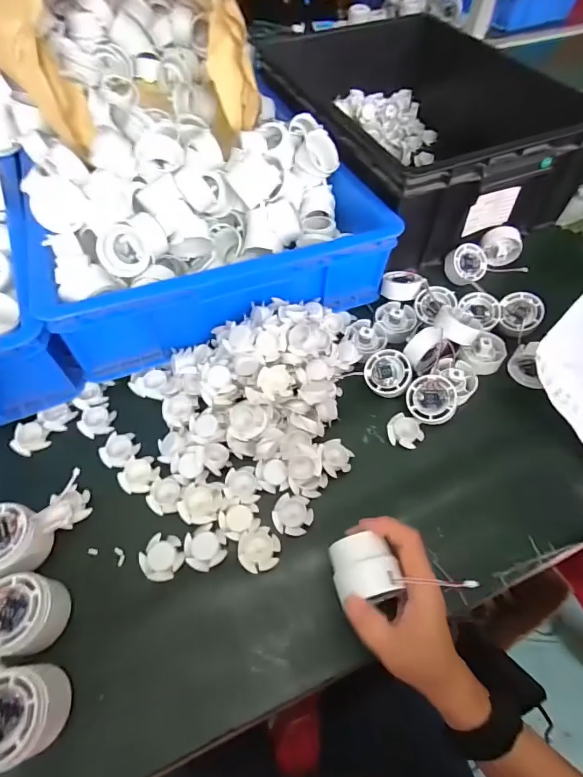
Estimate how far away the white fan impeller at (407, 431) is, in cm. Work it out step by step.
Endpoints: (386, 432), (423, 432)
Actual size ≈ 4.2 cm
Apparent size = 423 − 386 = 37 px
Focal length ≈ 400 px
Depth = focal length × actual size ÷ apparent size = 400 × 4.2 ÷ 37 = 45.4 cm
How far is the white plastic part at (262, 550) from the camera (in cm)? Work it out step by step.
Endpoints: (259, 526), (259, 572)
Actual size ≈ 4.6 cm
Apparent size = 572 − 526 = 46 px
Depth = focal length × actual size ÷ apparent size = 400 × 4.6 ÷ 46 = 40.0 cm
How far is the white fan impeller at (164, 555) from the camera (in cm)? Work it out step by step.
Endpoints: (160, 533), (160, 582)
Actual size ≈ 4.9 cm
Apparent size = 582 − 533 = 49 px
Depth = focal length × actual size ÷ apparent size = 400 × 4.9 ÷ 49 = 40.0 cm
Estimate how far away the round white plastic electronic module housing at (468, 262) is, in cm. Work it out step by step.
Endpoints: (443, 265), (487, 265)
Actual size ≈ 6.5 cm
Apparent size = 487 − 443 = 44 px
Depth = focal length × actual size ÷ apparent size = 400 × 6.5 ÷ 44 = 59.1 cm
